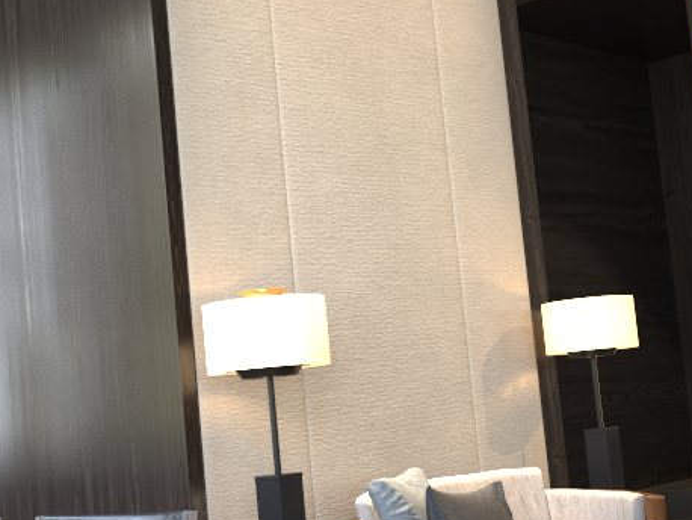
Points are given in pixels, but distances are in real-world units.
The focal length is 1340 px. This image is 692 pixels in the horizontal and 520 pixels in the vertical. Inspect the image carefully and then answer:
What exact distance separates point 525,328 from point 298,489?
1.90 meters

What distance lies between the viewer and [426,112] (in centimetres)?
534

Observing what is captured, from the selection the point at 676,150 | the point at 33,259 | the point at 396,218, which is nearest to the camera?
the point at 33,259

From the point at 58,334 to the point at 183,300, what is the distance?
1.94 ft

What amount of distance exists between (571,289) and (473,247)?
645 cm

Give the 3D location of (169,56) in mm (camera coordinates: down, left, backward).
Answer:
(-661, 572, -4358)

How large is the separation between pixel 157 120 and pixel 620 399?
8.56m

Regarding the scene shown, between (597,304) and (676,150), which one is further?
(676,150)

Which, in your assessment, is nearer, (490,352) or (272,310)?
(272,310)

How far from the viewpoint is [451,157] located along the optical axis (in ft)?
17.8

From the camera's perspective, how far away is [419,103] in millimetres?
5311

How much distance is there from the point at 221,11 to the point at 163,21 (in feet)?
0.89

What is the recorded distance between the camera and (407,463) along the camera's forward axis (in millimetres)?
4938

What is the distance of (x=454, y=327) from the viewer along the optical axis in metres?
5.27

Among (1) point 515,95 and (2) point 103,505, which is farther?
(1) point 515,95

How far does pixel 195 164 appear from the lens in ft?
14.3

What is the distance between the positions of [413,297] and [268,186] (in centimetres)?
83

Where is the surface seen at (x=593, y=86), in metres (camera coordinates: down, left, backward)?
(-1.62, -2.32, -12.50)

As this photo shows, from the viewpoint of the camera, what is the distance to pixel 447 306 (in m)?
5.26

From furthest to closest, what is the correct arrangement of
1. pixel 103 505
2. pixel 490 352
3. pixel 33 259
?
pixel 490 352 > pixel 33 259 > pixel 103 505

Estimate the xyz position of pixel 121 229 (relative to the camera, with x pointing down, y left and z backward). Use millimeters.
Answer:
(-101, 728, -4360)

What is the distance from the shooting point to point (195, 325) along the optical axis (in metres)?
4.27

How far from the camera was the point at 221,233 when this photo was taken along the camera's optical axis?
440 cm
